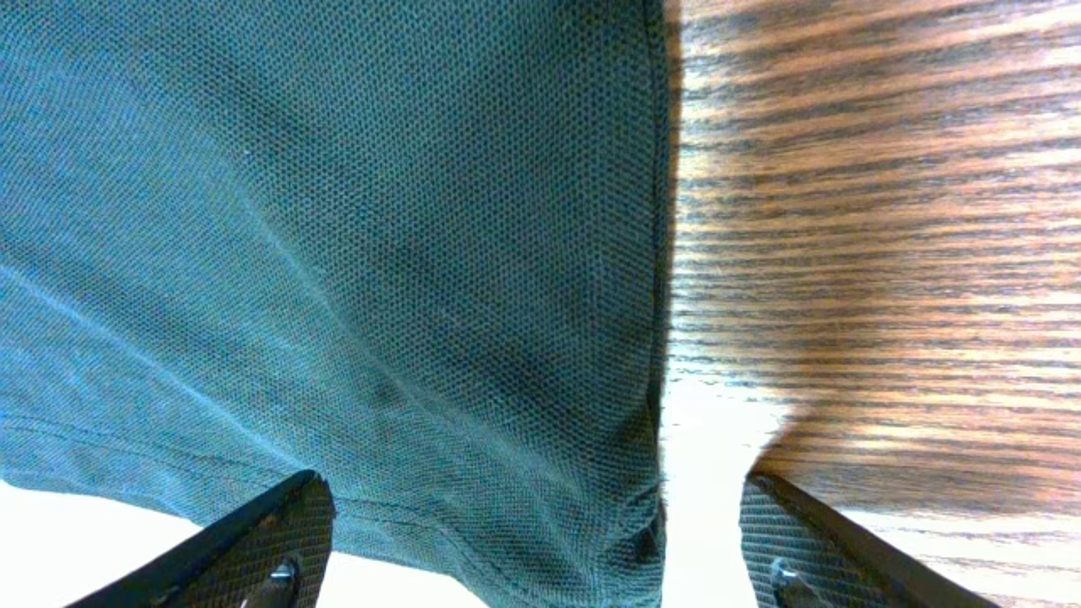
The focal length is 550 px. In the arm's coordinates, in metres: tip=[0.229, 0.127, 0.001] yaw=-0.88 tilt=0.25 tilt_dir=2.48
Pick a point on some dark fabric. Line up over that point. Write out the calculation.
Dark fabric: at (331, 188)
Where the gripper would land: (541, 482)
Error right in the image ≈ -0.035 m
Error up in the image ≈ 0.051 m
Image right, in the arm's axes = (cos(yaw), sin(yaw)) = (cos(-0.88), sin(-0.88)) = (0.637, -0.771)
Image up, in the arm's axes = (-sin(yaw), cos(yaw)) = (0.771, 0.637)
Move = error right · image right + error up · image up = -0.035 · (0.637, -0.771) + 0.051 · (0.771, 0.637) = (0.017, 0.059) m
Goal = tip + move = (0.229, 0.127) + (0.017, 0.059) = (0.246, 0.186) m
Length of the move = √(0.017² + 0.059²) = 0.061 m
Lined up before moving (within 0.02 m)? 0.061 ≥ 0.02, so no
